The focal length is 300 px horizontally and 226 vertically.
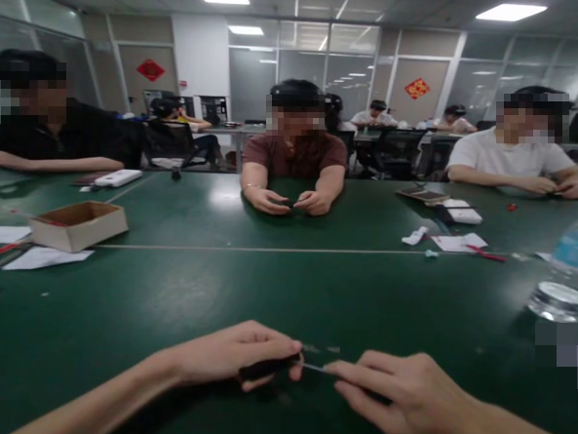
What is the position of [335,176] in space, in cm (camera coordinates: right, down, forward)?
(15.7, -18.1, 99.1)

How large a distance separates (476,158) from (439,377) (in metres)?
1.289

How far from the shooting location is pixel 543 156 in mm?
1282

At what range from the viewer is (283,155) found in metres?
1.132

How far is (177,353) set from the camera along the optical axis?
294 millimetres

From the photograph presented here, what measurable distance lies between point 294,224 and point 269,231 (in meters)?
0.073

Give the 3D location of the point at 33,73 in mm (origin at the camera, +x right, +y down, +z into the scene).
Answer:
(-919, -687, 1072)

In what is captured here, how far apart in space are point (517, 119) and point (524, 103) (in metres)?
0.082

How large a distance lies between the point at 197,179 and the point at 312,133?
1.577ft

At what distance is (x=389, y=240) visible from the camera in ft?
2.162

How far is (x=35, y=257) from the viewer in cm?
55.4

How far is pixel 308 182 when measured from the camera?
1133 mm

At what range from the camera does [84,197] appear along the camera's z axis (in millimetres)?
884

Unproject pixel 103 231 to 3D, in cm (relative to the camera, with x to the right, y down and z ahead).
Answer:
(-35.7, 3.4, 60.4)

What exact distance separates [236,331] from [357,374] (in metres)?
0.126

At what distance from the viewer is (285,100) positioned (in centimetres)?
102.1

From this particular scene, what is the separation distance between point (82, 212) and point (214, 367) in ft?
1.883

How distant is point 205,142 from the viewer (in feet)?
9.763
